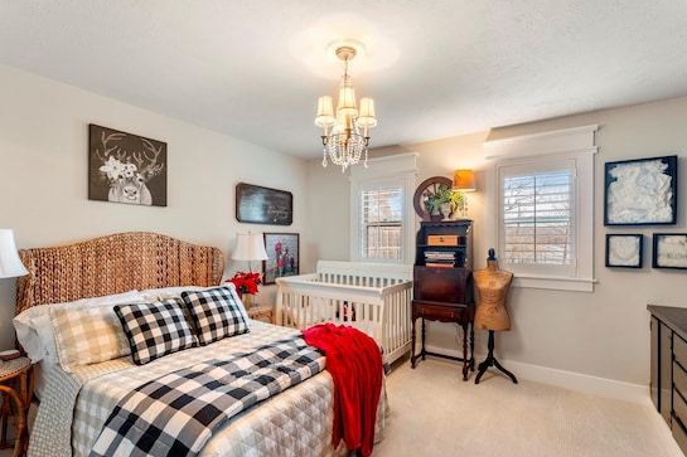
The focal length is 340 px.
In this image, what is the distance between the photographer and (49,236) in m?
2.45

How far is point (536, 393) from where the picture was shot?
9.74 ft

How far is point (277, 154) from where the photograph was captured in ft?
14.5

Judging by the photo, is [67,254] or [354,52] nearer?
[354,52]

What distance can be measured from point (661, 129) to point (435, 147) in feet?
6.20

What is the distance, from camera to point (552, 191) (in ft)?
10.7

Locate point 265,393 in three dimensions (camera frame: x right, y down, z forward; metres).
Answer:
(-0.37, 0.78, 1.58)

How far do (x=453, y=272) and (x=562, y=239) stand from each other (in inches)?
40.6

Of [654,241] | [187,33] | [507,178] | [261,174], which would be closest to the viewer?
[187,33]

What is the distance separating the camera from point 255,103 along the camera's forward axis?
2.90 m

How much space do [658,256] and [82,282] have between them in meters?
4.50

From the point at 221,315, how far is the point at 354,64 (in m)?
2.00

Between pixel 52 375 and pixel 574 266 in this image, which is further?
pixel 574 266

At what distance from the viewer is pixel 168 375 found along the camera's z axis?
5.49 feet

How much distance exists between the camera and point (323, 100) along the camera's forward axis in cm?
200

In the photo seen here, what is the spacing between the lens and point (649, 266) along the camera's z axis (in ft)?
9.35

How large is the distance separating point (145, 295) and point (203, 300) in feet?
1.66

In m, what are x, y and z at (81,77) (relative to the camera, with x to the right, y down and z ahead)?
(-1.85, -1.06, 2.47)

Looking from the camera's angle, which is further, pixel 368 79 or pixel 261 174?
pixel 261 174

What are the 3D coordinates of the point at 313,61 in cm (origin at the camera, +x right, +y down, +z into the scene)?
(-19, -104, 218)

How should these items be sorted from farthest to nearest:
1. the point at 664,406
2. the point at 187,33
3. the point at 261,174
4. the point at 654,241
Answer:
the point at 261,174, the point at 654,241, the point at 664,406, the point at 187,33

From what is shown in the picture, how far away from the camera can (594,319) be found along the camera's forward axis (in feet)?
10.0

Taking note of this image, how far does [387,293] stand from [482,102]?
188 centimetres
